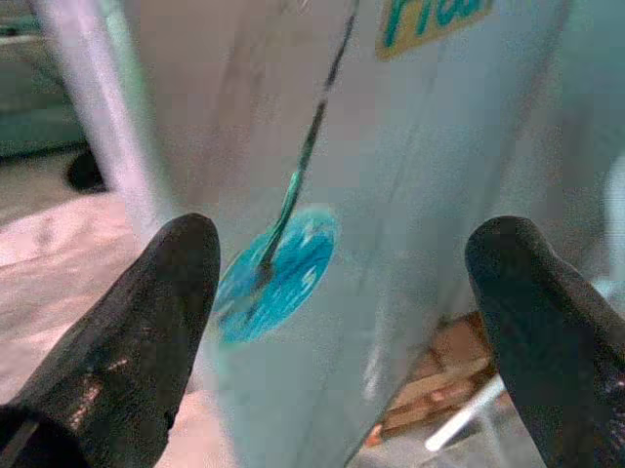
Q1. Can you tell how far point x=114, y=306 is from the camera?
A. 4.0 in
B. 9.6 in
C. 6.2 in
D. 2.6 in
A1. D

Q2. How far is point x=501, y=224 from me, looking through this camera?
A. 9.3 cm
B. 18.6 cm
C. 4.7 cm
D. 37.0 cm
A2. A

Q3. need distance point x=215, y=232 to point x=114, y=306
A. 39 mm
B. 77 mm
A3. A

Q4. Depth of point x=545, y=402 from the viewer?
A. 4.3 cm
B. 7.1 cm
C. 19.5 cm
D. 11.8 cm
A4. B

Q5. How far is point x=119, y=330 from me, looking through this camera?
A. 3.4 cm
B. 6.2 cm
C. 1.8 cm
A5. B

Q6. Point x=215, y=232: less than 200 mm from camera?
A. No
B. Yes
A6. B

